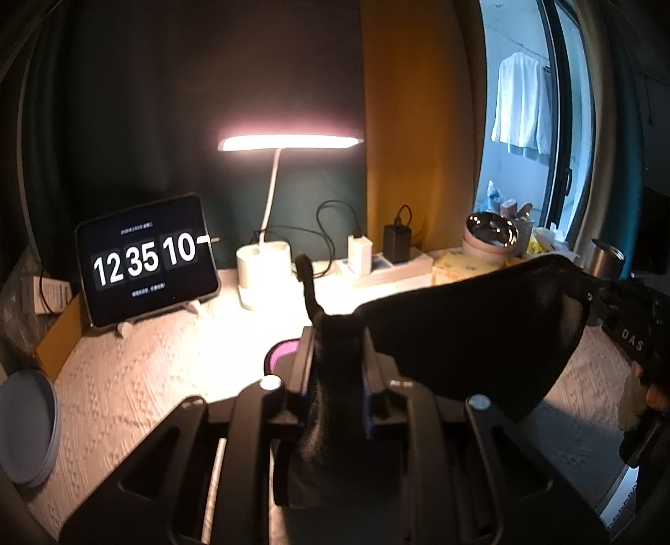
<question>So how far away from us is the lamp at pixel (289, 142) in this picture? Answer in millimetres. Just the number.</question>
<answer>254</answer>
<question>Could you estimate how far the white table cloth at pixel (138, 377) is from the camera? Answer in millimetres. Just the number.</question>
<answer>240</answer>
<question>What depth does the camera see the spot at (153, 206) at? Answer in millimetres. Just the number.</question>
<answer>348</answer>
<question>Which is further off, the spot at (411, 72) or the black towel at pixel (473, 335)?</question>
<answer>spot at (411, 72)</answer>
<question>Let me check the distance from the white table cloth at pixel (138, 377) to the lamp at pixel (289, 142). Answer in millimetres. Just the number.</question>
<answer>346</answer>
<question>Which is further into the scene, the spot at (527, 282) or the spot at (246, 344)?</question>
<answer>spot at (246, 344)</answer>
